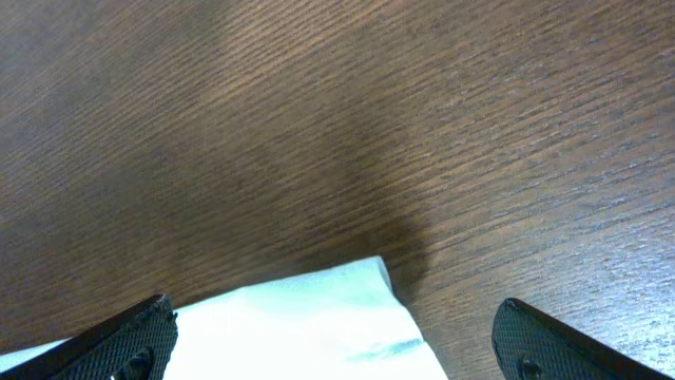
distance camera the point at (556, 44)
11.6cm.
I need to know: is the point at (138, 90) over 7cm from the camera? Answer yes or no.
Yes.
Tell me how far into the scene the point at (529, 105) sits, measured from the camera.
11.9cm.
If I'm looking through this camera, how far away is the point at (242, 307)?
14.8cm.
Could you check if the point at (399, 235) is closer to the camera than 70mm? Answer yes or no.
No.
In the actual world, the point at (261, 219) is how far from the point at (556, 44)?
12.7cm.
